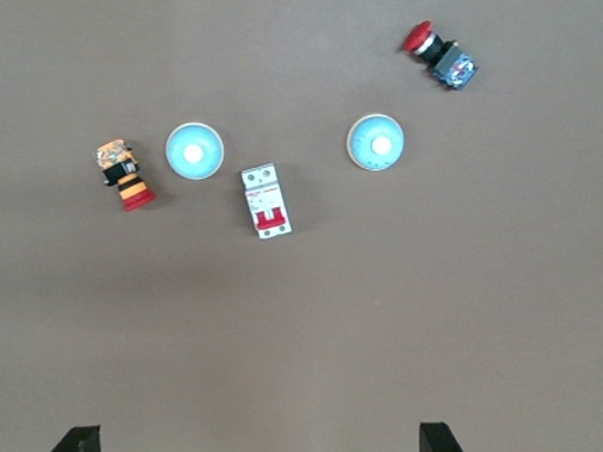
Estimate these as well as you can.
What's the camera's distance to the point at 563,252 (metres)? 0.677 m.
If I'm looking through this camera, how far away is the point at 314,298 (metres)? 0.671 m.
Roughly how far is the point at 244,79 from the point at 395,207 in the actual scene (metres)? 0.230 m.
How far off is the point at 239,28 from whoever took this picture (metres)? 0.592 m.
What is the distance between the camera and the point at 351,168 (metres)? 0.636 m.
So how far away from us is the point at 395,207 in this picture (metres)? 0.650 m.
